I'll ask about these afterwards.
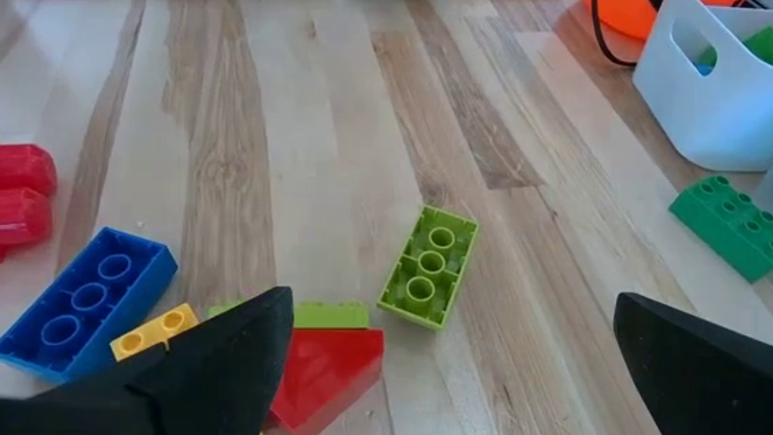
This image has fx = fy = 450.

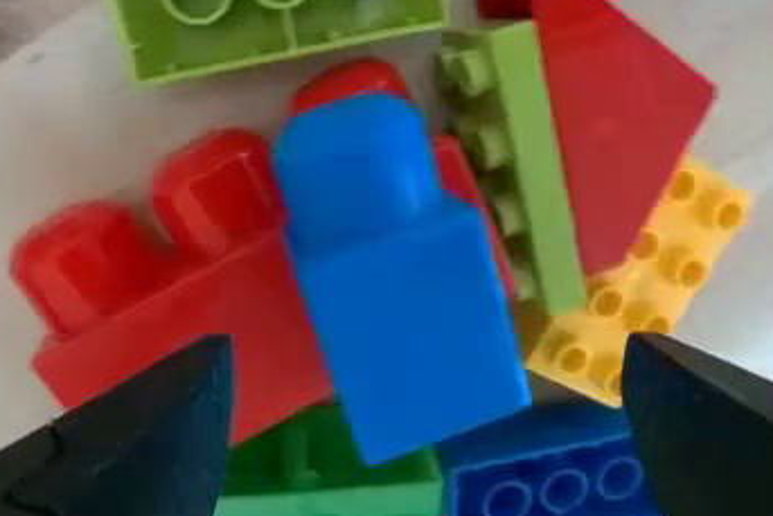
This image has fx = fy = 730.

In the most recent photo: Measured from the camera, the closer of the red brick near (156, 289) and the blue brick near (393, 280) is the blue brick.
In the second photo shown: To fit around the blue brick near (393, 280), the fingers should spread 3.2cm.
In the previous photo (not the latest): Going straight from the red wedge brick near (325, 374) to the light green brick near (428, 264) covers 7.6cm.
